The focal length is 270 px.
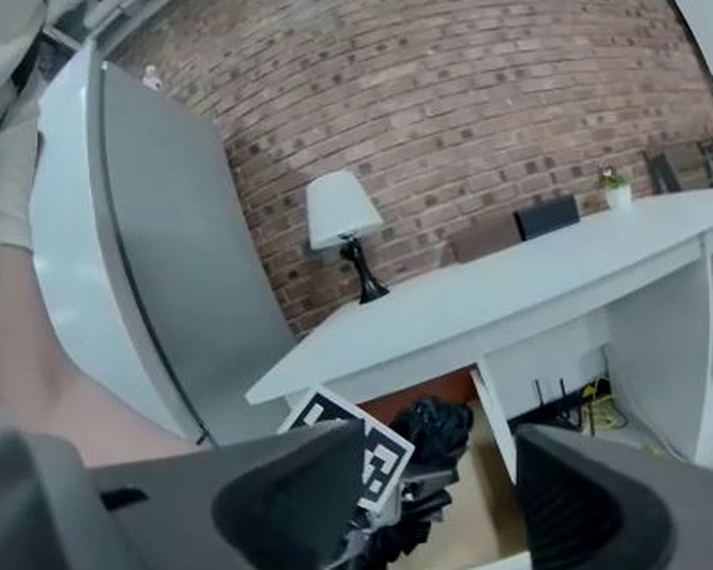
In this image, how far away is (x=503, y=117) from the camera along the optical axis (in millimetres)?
732

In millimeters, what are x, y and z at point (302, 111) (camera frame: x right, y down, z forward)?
(-214, -592, 875)

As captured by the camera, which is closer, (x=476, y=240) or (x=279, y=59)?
(x=476, y=240)

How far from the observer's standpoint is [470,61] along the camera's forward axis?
721 mm

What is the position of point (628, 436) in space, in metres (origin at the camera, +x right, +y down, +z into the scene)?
(0.887, 0.551, 0.537)

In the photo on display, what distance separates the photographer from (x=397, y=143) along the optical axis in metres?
0.827

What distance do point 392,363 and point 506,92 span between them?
974 mm

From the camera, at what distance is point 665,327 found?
382mm

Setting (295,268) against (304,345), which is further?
(295,268)

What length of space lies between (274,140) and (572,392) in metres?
1.495

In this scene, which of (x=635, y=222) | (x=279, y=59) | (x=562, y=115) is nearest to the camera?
(x=635, y=222)

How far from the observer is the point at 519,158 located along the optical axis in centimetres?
74.4

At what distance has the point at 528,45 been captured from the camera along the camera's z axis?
0.657 metres

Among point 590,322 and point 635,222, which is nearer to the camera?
point 635,222

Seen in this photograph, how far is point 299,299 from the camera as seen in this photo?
0.986 metres

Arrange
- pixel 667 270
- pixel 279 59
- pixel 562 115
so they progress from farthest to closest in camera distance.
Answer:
pixel 279 59, pixel 562 115, pixel 667 270

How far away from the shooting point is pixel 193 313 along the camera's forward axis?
57.5 cm

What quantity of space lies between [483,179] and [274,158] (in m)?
0.721

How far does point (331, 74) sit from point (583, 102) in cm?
93.5

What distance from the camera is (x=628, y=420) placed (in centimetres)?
58.8

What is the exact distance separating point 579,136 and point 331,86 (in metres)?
0.913

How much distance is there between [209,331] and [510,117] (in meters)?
1.079

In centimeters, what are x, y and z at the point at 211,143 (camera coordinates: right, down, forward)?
(-48.6, -43.9, 81.6)
